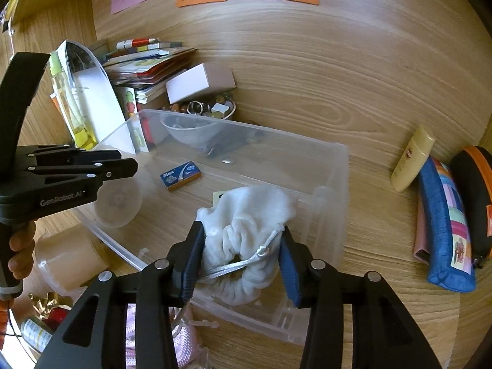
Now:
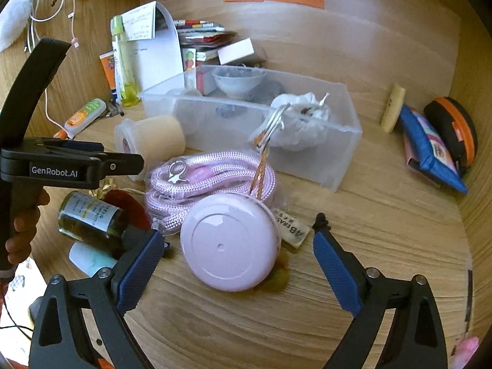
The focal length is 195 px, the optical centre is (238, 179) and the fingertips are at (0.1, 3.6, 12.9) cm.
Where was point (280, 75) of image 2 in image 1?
[246, 128]
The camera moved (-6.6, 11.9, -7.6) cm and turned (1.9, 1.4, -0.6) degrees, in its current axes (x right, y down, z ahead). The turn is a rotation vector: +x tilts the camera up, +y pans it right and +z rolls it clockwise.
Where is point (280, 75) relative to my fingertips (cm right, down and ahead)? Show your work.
Same point in image 1: (246, 128)
Lens distortion: too large to triangulate
Depth by eye ≈ 27.0 cm
Right of the camera ≈ 6.6 cm
Down from the camera ≈ -16.5 cm
Offset = (right, down, depth) - fingertips = (6.6, -16.5, 27.0) - (0.1, 3.6, 12.9) = (6.5, -20.1, 14.1) cm
Between the fingers? no
